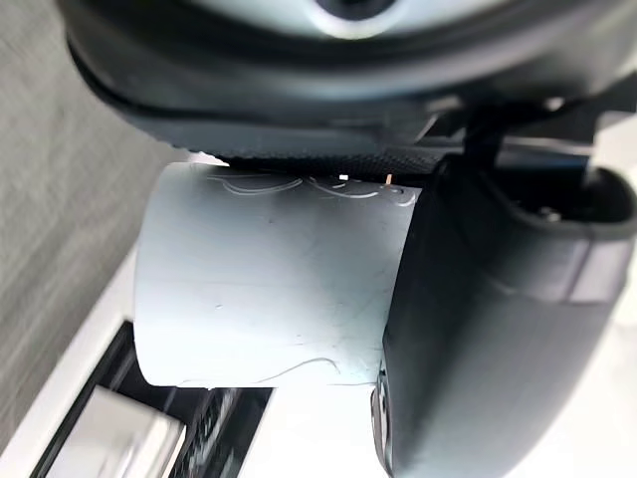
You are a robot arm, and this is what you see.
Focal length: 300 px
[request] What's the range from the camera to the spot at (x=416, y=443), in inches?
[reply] 2.4 in
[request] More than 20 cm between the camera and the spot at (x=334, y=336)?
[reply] no
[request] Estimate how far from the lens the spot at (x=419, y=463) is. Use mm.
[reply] 64 mm
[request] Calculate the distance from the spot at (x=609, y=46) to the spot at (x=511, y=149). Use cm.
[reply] 1.7 cm
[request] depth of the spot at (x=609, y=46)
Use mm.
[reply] 38 mm
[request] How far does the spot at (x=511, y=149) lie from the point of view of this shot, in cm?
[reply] 4.2 cm
